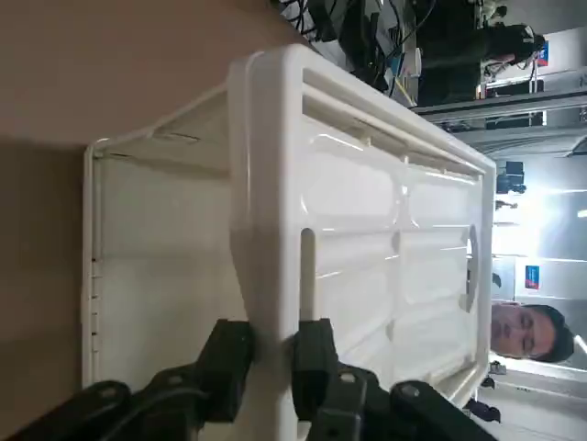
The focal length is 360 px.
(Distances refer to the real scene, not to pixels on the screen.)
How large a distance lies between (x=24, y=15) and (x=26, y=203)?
0.143 metres

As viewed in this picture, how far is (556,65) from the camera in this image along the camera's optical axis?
5645 millimetres

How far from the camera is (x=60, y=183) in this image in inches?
11.45

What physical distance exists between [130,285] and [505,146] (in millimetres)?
7481

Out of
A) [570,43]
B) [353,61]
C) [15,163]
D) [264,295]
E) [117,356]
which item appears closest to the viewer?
[264,295]

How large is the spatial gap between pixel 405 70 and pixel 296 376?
1.026 meters

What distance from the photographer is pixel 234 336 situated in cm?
12.1

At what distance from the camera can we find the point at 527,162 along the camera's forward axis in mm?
6287

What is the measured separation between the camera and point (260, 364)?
0.125 meters

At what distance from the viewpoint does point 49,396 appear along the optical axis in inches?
11.14

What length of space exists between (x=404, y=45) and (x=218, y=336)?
1.047m

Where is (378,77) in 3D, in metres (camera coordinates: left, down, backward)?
(-0.215, -0.384, -0.926)

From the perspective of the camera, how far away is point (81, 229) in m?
0.305

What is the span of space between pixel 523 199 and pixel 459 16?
3745mm

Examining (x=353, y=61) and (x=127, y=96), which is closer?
(x=127, y=96)

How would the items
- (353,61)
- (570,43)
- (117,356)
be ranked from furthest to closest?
(570,43)
(353,61)
(117,356)

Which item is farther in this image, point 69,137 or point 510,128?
point 510,128

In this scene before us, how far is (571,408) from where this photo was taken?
5.305 m

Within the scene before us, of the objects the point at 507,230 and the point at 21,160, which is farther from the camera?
the point at 507,230

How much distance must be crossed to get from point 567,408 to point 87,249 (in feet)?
23.413

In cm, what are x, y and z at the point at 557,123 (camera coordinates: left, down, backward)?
(-438.1, -169.1, -590.4)

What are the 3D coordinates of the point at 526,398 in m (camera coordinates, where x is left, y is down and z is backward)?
(-3.642, 2.745, -5.553)

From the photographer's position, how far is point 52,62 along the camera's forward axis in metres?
0.285
